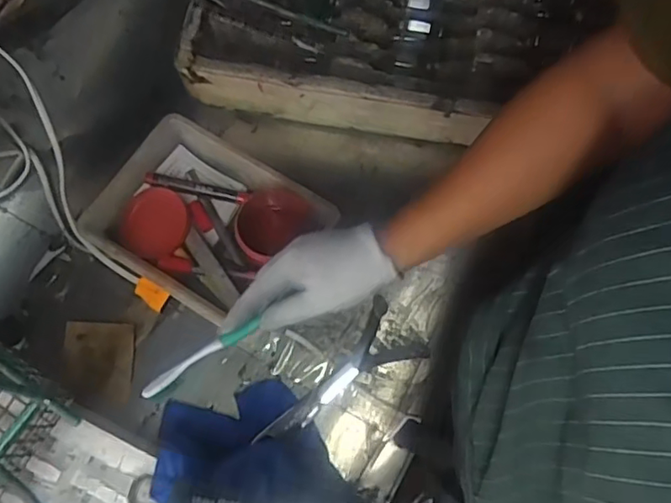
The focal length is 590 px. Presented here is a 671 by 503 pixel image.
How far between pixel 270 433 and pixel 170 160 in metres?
0.332

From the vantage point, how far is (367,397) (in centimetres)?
64.8

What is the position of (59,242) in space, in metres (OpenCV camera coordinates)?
(-0.324, -0.010, 0.688)

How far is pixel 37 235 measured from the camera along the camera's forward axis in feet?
2.279

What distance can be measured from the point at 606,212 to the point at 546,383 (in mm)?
100

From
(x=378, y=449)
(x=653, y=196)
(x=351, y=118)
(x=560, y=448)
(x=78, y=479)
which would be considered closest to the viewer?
(x=653, y=196)

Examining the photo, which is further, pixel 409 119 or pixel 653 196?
pixel 409 119

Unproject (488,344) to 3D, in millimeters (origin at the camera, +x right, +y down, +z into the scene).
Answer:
(103, 62, 393)

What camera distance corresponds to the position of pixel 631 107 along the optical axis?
37.0 cm

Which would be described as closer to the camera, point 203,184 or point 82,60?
point 203,184

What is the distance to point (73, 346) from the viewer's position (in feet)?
2.126

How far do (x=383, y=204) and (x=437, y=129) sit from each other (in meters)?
0.109

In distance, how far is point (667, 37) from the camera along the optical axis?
0.955ft

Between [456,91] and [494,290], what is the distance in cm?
33.4

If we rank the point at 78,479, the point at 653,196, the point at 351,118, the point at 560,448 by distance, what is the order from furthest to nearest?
the point at 351,118 → the point at 78,479 → the point at 560,448 → the point at 653,196

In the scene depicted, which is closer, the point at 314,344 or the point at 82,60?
the point at 314,344

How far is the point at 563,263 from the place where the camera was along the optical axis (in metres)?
0.309

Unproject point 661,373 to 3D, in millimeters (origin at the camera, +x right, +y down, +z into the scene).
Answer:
(132, 50, 238)

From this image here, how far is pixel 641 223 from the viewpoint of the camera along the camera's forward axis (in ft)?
0.835

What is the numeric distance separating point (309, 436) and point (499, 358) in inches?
12.79

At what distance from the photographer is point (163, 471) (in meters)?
0.530

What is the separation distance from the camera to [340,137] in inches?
29.14

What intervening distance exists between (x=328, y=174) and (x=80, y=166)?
1.012 feet
